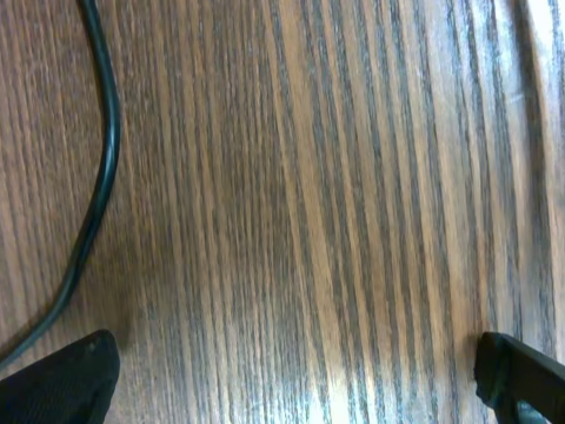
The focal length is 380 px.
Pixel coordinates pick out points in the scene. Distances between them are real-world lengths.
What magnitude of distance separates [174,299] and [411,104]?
0.256 ft

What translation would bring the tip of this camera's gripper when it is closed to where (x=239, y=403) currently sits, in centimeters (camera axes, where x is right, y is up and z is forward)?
(-1.7, -1.7, 0.8)

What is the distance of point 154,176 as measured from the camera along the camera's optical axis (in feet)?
0.325

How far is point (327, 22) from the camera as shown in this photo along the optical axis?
9.1cm

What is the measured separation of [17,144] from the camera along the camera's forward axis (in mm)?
102

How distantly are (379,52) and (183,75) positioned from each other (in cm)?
4.9

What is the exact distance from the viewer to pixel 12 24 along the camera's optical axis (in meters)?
0.099

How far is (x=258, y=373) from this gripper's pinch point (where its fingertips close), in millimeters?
16

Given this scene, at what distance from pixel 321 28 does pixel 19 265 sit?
100 mm

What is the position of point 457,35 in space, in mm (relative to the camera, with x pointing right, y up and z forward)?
(42, 42, 88)

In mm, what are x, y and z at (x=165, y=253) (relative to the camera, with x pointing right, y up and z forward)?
(-30, -11, 101)

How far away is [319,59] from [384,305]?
63 millimetres

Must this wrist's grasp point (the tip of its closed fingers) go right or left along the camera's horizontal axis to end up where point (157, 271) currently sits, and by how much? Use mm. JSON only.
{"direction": "left", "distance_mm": 38}

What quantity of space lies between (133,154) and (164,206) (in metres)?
0.015

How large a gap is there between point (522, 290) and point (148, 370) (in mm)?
100

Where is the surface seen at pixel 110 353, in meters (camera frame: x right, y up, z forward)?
(-0.041, -0.034, 0.094)

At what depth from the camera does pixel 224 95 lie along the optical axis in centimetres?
9.5

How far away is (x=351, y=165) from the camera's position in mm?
94

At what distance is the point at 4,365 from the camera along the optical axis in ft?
0.355

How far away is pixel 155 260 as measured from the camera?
0.101 metres

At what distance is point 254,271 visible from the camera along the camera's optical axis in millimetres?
99
